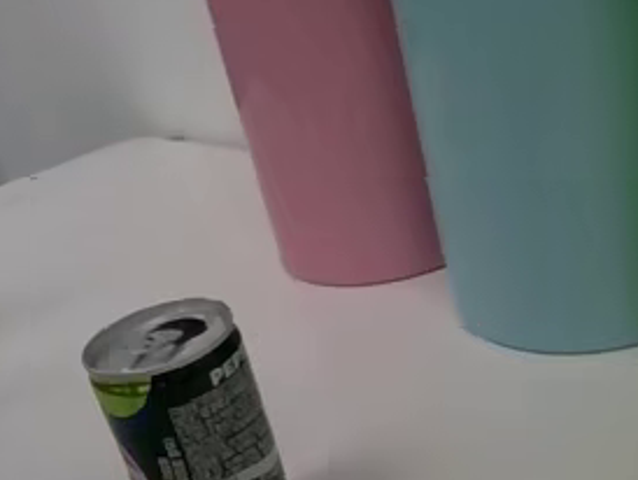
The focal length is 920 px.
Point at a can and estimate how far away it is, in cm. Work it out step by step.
Position in the image: (185, 411)
Opposite edges: (132, 477), (269, 424)
Size in pixels = √((269 - 132)² + (477 - 424)²) = 147 px
Physical size ≈ 5.0 cm
Depth = focal length × physical size / size in pixels = 920 × 5.0 / 147 = 31.3 cm
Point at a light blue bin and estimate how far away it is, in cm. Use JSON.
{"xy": [534, 29], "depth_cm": 38.1}
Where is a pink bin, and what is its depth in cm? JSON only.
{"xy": [301, 17], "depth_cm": 48.5}
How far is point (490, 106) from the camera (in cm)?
40.6
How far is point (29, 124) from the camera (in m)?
1.274
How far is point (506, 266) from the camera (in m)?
0.447
